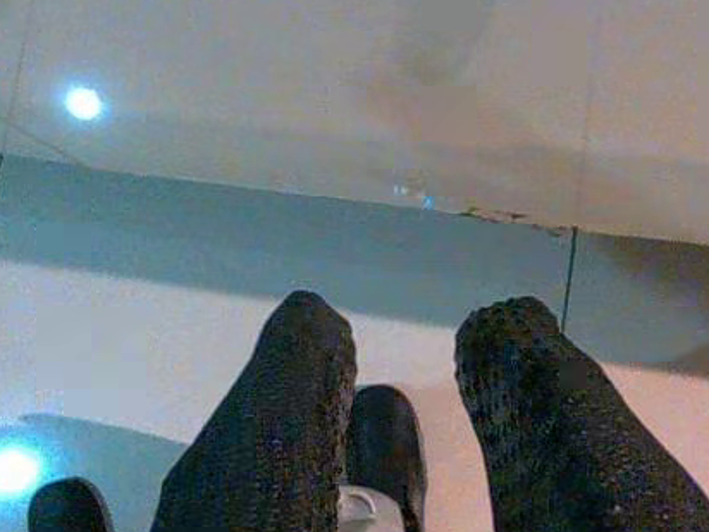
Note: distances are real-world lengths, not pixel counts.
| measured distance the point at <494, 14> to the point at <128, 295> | 53.8 centimetres |
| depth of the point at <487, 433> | 9.4 centimetres |
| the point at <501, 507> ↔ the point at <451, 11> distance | 16.6 centimetres |
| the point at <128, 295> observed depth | 66.8 centimetres |
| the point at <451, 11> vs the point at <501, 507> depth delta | 12.5 centimetres |
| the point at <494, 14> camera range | 20.9 centimetres |
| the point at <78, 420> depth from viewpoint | 66.5 centimetres |
